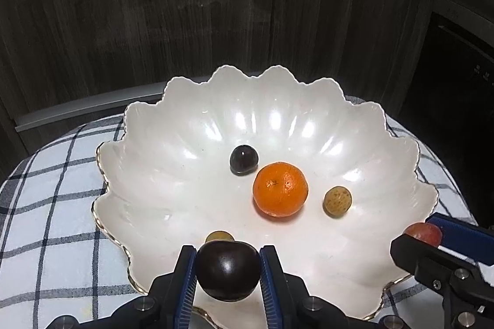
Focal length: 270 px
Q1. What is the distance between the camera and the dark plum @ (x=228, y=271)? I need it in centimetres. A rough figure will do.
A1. 10 centimetres

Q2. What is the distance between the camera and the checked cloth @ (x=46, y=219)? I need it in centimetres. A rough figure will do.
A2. 23 centimetres

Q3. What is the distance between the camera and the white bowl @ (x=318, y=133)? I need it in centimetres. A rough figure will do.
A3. 29 centimetres

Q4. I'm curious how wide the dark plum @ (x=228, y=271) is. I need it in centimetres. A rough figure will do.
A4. 3 centimetres

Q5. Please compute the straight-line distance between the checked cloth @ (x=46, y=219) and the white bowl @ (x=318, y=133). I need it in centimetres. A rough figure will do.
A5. 31 centimetres

